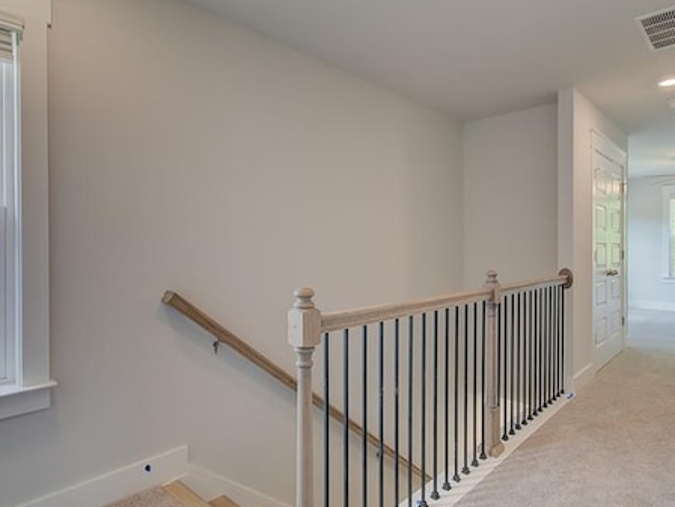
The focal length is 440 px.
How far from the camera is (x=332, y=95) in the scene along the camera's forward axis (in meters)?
2.97

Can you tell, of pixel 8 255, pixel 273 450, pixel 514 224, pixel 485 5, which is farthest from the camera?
pixel 514 224

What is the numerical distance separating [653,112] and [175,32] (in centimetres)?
387

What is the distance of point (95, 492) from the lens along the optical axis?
1.92 m

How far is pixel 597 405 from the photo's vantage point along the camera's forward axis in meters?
2.93

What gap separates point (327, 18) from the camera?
2.34m

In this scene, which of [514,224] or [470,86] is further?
[514,224]

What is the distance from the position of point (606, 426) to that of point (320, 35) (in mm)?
2869

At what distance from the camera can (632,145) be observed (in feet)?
16.5

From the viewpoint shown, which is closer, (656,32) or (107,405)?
(107,405)

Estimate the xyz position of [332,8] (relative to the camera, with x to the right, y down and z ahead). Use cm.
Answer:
(-2, -124, 223)

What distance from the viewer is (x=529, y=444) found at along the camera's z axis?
2403mm

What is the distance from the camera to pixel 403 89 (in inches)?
133

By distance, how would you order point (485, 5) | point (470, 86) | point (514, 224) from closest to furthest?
point (485, 5), point (470, 86), point (514, 224)

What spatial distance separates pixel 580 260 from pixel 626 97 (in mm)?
1341

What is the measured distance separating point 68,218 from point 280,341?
1265mm

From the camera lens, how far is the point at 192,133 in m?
2.24

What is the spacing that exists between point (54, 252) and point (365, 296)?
6.32 ft

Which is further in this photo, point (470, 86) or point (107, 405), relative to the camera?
point (470, 86)

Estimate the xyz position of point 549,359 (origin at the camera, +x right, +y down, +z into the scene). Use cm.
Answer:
(151, 75, 304)

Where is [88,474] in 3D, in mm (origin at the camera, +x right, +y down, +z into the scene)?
(-1030, 918, 1913)

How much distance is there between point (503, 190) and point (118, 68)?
3.21 meters

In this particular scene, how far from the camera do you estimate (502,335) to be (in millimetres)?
2822
